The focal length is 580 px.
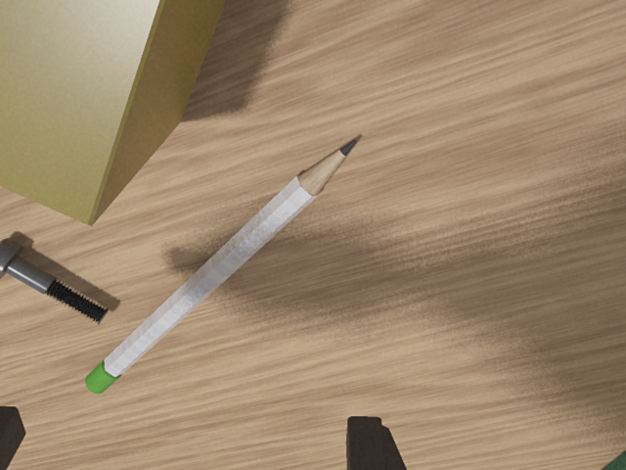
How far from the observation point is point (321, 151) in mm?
145

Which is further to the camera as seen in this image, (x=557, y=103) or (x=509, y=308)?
(x=509, y=308)

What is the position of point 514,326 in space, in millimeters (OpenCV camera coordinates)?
(58, 26, 167)

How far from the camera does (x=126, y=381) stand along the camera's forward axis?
192 mm

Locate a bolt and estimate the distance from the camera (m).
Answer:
[45, 281], 0.164 m

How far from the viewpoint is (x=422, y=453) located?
0.196 m

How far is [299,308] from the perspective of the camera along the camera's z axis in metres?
0.170

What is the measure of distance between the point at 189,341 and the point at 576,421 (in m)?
0.123

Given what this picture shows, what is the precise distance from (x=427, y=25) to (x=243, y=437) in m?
0.144

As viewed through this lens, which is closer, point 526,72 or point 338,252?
point 526,72

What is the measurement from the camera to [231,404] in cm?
19.3

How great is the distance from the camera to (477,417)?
7.31 inches

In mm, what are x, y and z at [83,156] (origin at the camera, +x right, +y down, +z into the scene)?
(-36, -12, 92)

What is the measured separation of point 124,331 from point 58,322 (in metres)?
0.021

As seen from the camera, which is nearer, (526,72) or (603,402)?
(526,72)

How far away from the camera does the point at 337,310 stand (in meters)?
0.169

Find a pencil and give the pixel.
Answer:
[216,270]

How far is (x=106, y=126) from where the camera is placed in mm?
89

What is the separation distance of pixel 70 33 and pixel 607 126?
11.6 cm
